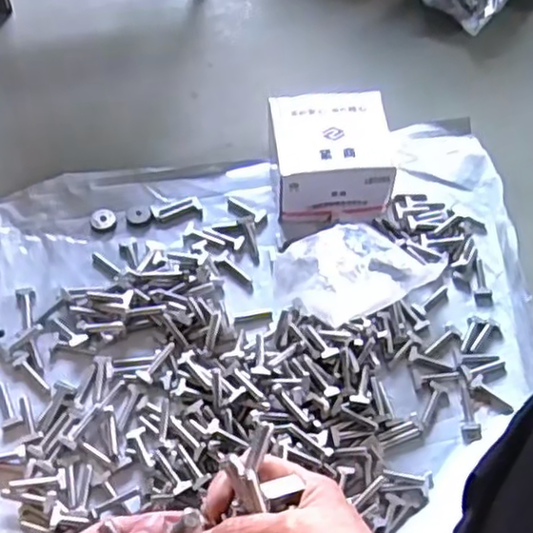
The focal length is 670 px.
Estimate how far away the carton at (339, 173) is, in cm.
85.8
